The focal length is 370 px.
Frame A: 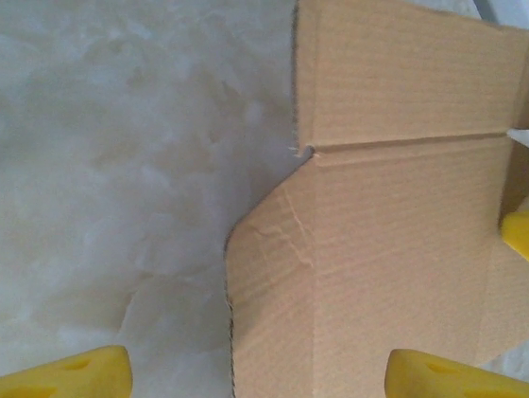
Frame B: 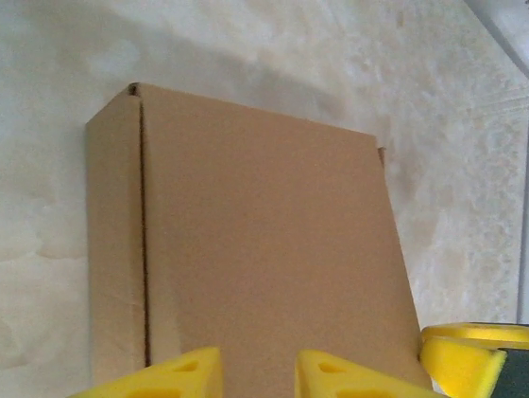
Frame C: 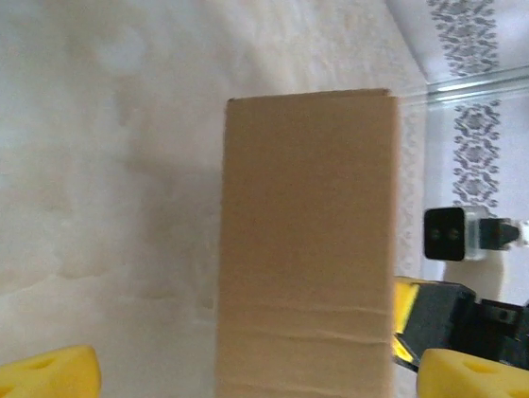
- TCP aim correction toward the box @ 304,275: 1.3 centimeters right, 1.5 centimeters up
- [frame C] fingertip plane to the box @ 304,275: 1.9 centimeters
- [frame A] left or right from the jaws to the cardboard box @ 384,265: right
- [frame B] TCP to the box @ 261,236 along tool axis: 6.4 centimeters
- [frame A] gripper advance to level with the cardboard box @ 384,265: 6.7 centimeters
